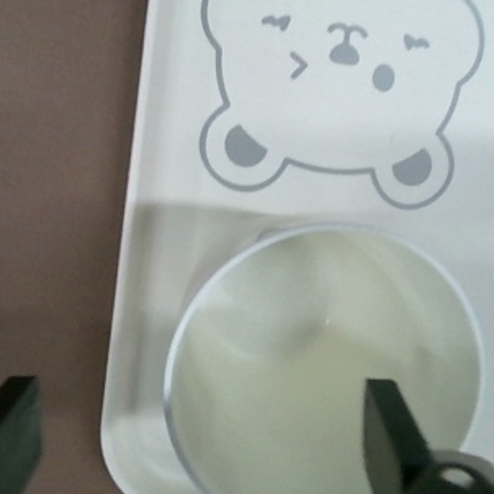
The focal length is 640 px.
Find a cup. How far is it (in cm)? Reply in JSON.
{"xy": [318, 311], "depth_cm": 22.1}
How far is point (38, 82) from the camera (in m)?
0.214
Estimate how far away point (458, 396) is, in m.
0.164
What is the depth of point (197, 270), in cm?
22.0
